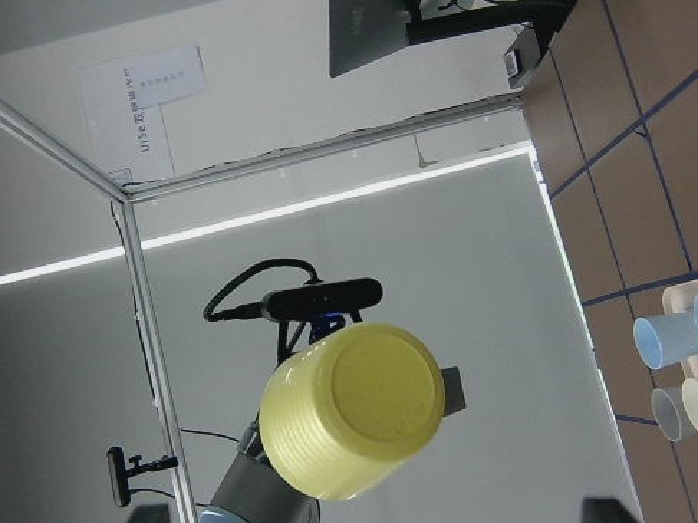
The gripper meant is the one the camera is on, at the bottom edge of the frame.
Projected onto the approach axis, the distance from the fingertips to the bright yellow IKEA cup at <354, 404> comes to 14 cm.
